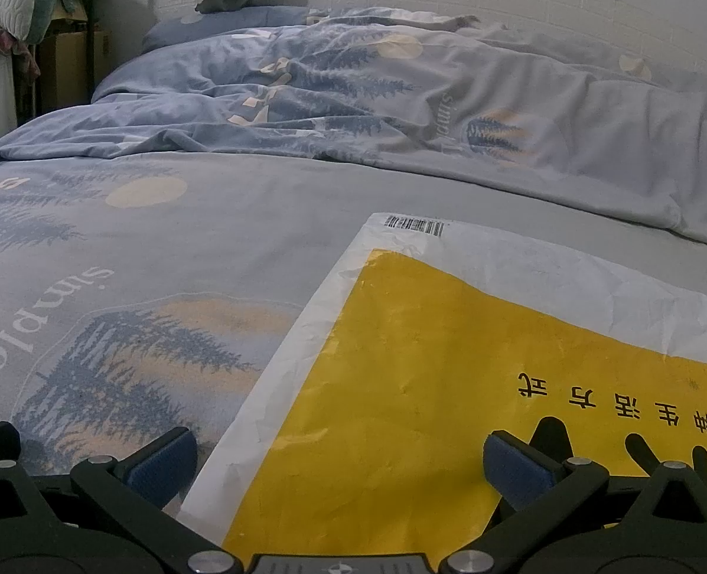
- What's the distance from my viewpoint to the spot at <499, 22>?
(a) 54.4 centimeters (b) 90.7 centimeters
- (b)
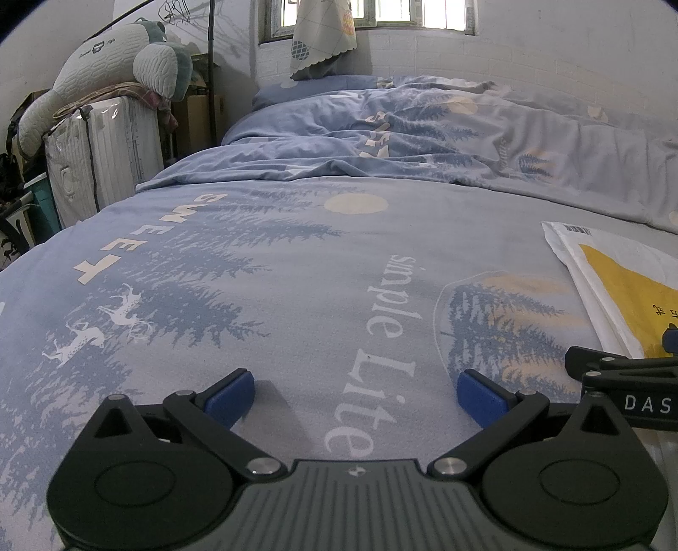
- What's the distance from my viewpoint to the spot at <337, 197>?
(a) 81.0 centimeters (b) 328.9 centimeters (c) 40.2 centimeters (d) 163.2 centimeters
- (c)
